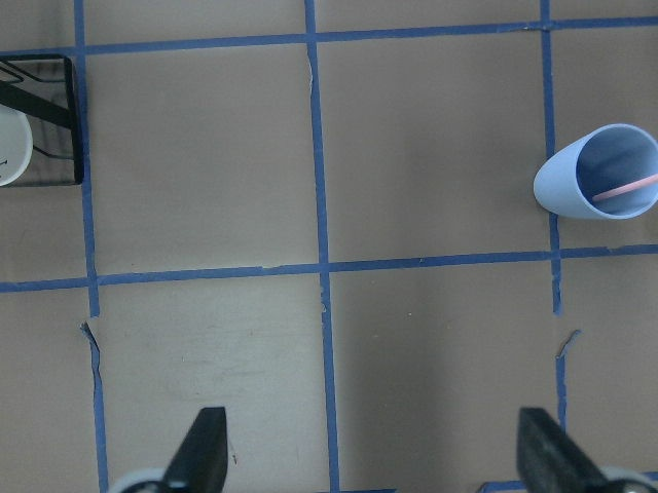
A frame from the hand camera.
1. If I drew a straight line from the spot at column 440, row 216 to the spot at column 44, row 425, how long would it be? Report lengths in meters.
It comes to 0.464 m.
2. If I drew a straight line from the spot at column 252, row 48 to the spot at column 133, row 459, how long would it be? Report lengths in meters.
It comes to 0.443 m.
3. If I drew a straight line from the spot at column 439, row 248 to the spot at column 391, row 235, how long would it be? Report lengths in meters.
It comes to 0.052 m.
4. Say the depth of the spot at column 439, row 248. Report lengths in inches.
The spot at column 439, row 248 sits about 19.4 in away.
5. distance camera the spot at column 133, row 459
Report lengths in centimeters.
About 49.3 cm from the camera.
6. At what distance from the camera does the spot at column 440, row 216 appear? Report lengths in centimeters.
Approximately 49.3 cm.
